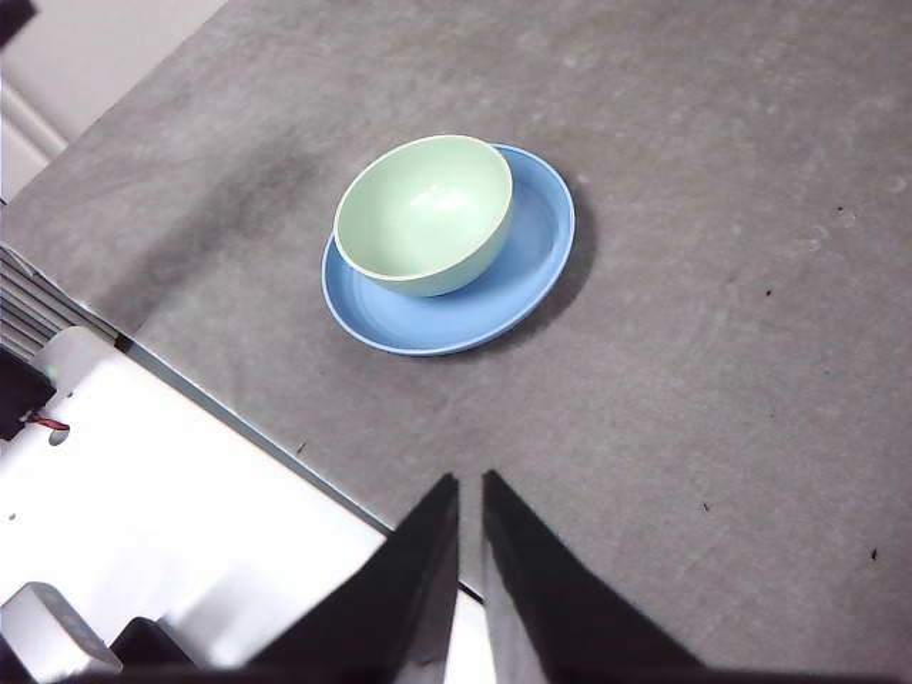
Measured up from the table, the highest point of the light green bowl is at 62 millimeters.
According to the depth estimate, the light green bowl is 513 millimeters from the camera.
